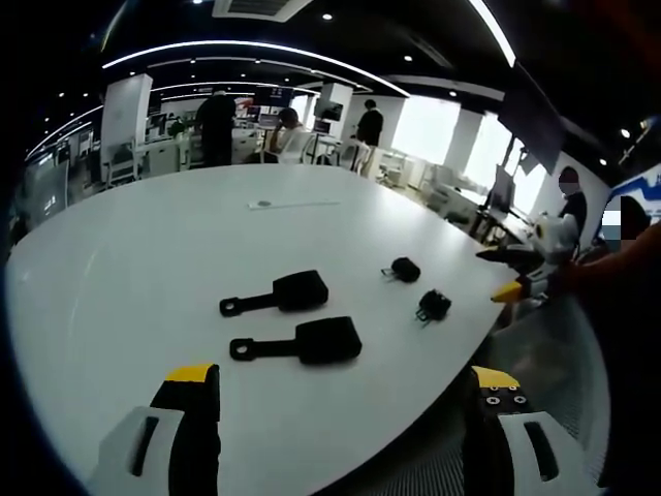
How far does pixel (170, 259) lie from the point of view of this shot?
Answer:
around 31.4 centimeters
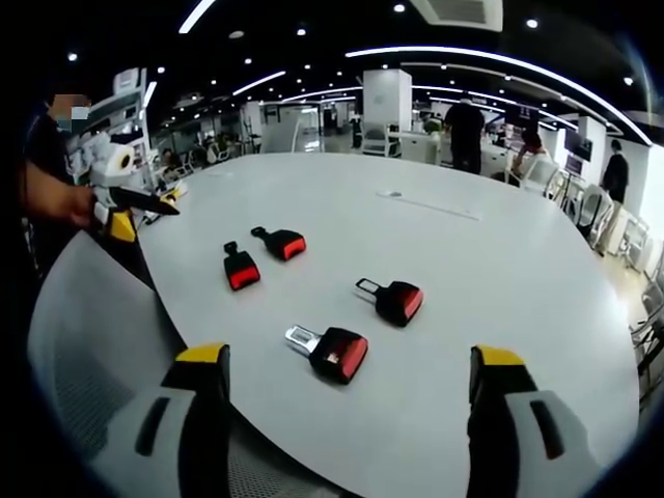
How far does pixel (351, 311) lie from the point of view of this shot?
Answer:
around 27.2 centimeters
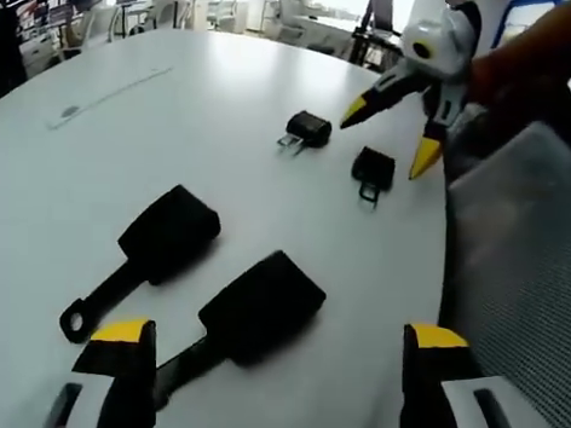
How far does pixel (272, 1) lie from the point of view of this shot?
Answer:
around 302.7 centimeters
